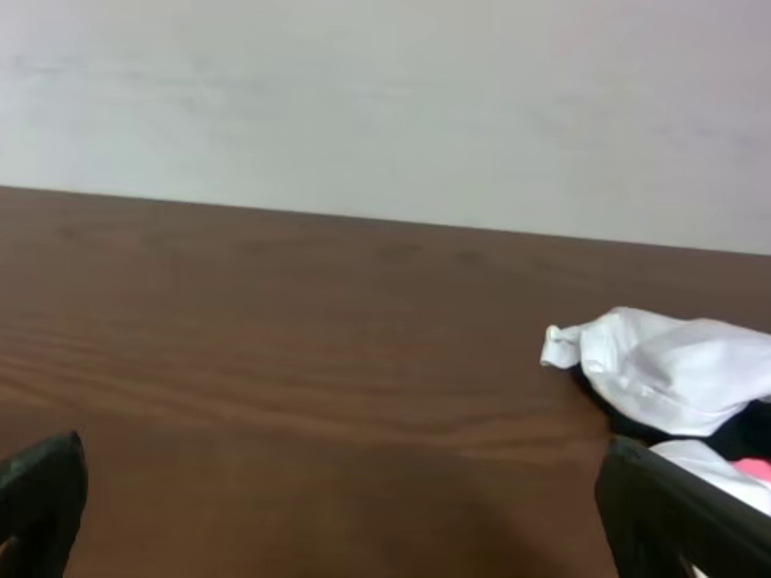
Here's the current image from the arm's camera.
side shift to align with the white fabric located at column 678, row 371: Right by 19.5 centimetres.
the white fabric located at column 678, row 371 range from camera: 30.0 centimetres.
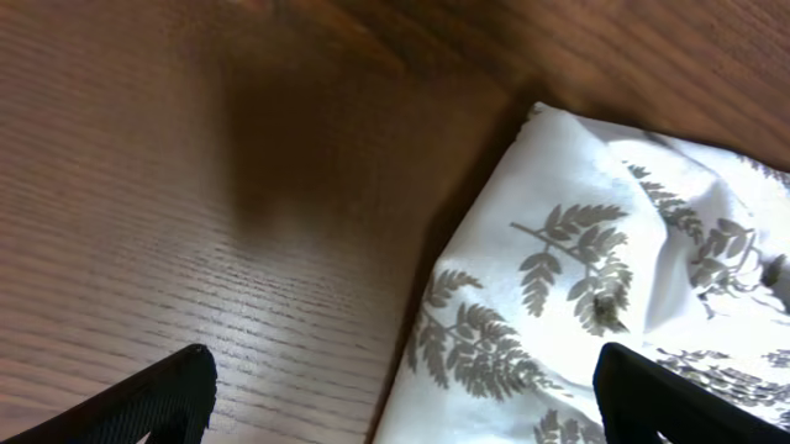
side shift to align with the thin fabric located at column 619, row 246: Right by 8.2 centimetres.
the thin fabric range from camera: 14.7 centimetres.
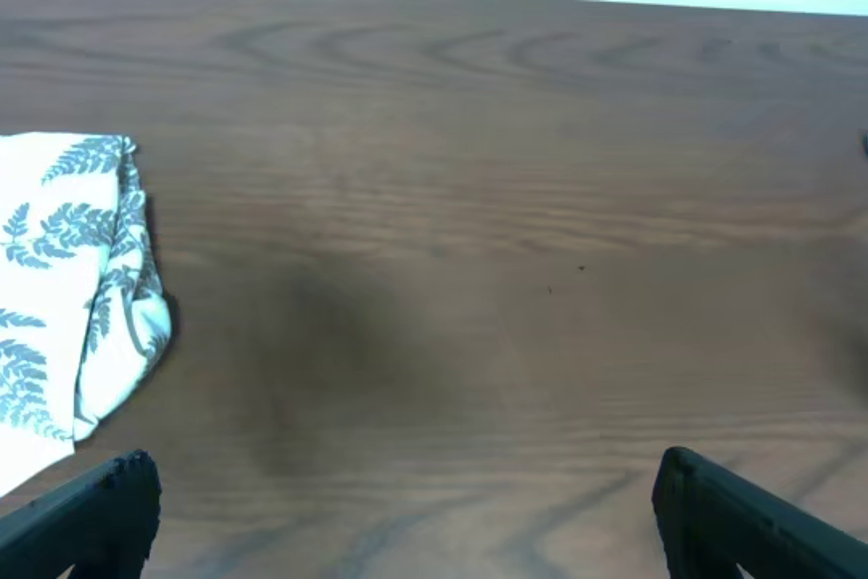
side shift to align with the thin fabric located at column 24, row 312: Left by 21.7 centimetres.
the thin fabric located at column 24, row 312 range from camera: 30.2 centimetres.
